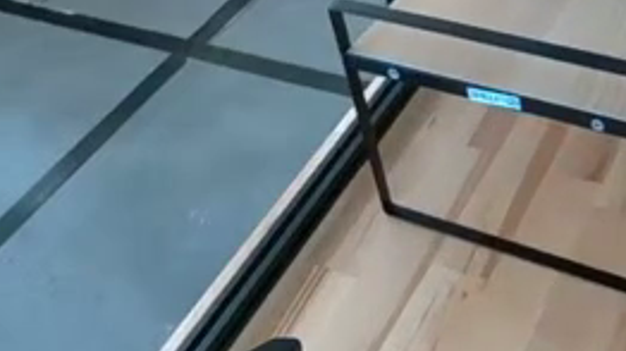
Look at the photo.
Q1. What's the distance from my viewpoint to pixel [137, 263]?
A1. From the look of it, pixel [137, 263] is 1840 mm from the camera.

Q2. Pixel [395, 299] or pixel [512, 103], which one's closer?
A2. Pixel [512, 103] and pixel [395, 299] differ in depth, and the closer of them is pixel [512, 103].

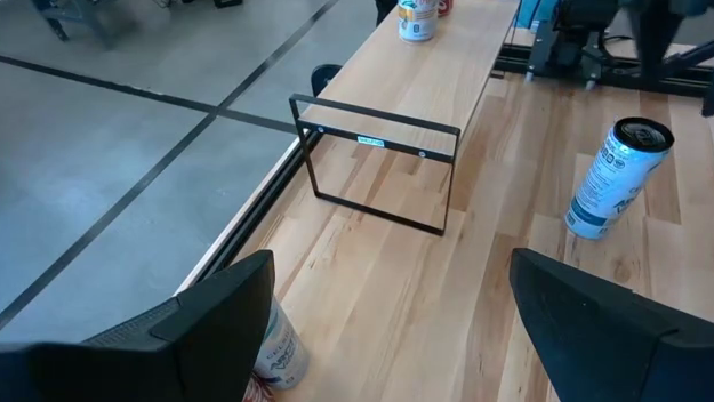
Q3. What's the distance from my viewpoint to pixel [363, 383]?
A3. From the look of it, pixel [363, 383] is 391 mm from the camera.

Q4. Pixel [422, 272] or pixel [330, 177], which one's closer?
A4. Pixel [330, 177] and pixel [422, 272] differ in depth, and the closer of them is pixel [422, 272].

